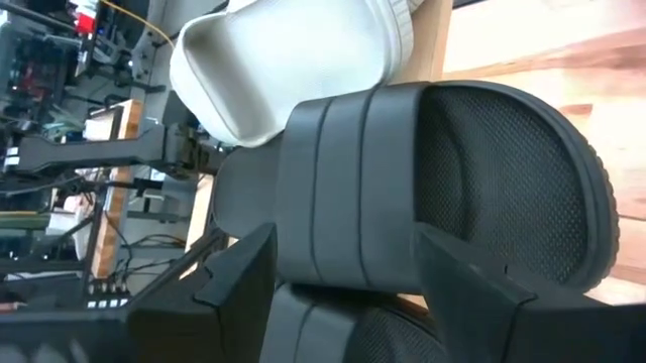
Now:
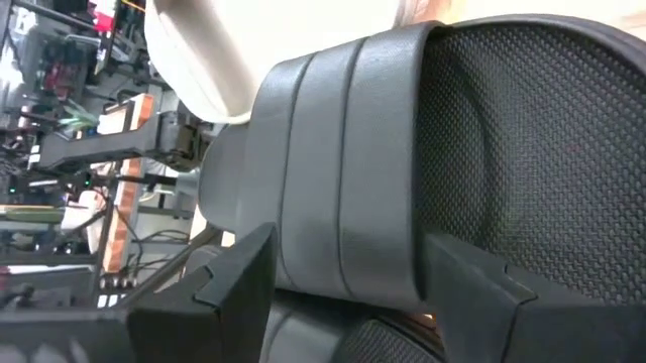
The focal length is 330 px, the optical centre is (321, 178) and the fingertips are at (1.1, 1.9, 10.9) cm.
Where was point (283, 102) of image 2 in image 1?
[308, 138]
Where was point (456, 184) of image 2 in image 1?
[442, 200]
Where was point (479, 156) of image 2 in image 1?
[458, 180]
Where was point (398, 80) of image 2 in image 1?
[401, 128]
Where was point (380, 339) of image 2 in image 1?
[384, 323]
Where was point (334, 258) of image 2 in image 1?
[356, 256]
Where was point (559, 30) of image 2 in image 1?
[511, 98]
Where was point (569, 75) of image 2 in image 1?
[517, 128]
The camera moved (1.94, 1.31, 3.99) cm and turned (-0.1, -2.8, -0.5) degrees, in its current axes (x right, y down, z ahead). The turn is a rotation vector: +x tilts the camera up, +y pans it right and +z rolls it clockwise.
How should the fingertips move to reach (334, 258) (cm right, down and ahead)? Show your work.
Match in image 1: (356, 256)
Lens distortion: small
Corrected for the turn = (356, 256) rotated by (0.1, 2.8, 0.5) degrees = (372, 256)
Disparity in x = 372 - 334 = 38 px
Pixels from centre = 372 - 321 = 51 px
Depth = (focal length * move right - pixels from centre * move ahead) / disparity = (330 * 1.94 - 51 * 3.99) / 38 = (640.2 - 203.49) / 38 = 436.71 / 38 = 11.5 cm
Right of the camera = (x - centre x) * depth / focal length = (334 - 321) * 11.5 / 330 = 0.5 cm
Down from the camera = (y - centre y) * depth / focal length = (258 - 178) * 11.5 / 330 = 2.8 cm
Offset = (right, down, depth) - fingertips = (0.5, 2.8, 11.5) - (1.1, 1.9, 10.9) = (-0.6, 0.9, 0.6) cm
Would closing now pinch that exact spot? maybe
